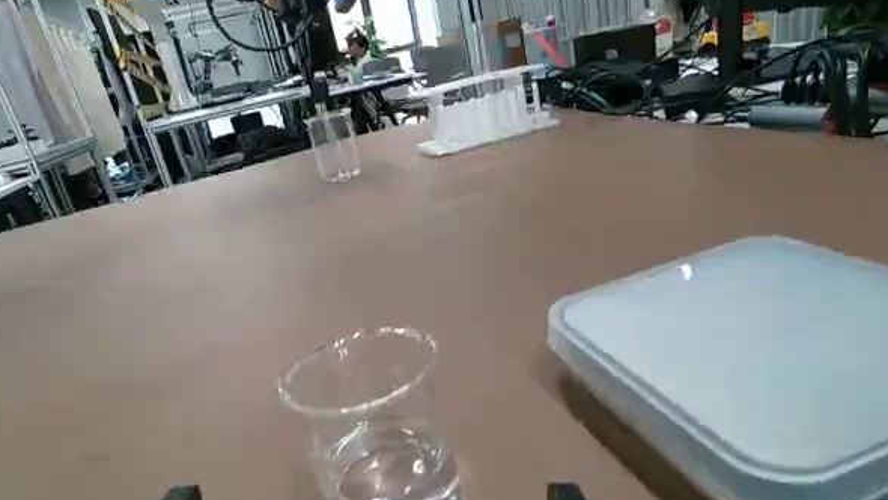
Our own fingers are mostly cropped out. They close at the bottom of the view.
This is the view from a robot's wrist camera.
in gripper frame, up/down to the balance located at (772,372)? A rough figure will do. Answer: 15 millimetres up
How much approach distance remains between the fingertips and the balance located at (772,372)? A rough figure will do. Answer: 57 millimetres
Give the horizontal offset in the image from the fingertips to the balance located at (772,372). A rough figure will do. Answer: 139 millimetres right
